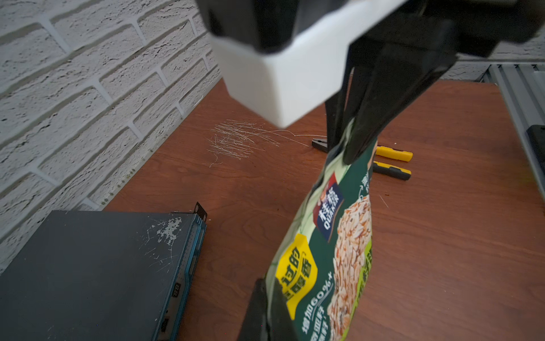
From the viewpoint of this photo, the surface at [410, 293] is 239 mm away.
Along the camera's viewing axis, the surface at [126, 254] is 276 mm out.
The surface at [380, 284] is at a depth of 249 mm.
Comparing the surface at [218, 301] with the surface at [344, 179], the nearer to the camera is the surface at [344, 179].
